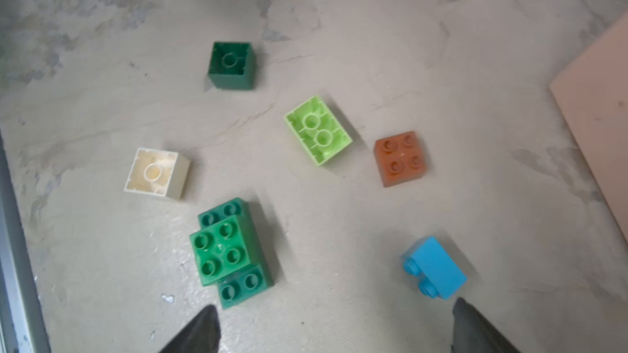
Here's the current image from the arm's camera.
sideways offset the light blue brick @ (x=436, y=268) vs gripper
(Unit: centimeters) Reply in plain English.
The left/right displacement of the light blue brick @ (x=436, y=268) relative to the tool tip is 6 centimeters to the right.
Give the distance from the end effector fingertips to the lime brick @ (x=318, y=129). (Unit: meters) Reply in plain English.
Straight-line range from the fingertips to the lime brick @ (x=318, y=129): 0.15 meters.
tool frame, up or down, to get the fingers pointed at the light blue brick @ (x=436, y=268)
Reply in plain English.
For pointing at the light blue brick @ (x=436, y=268), the required vertical shift in the gripper's frame is down.
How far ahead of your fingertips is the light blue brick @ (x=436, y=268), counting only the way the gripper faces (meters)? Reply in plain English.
Measured along the approach axis, the fingertips are short of the light blue brick @ (x=436, y=268) by 0.07 meters.
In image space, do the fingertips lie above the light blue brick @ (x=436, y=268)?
No.
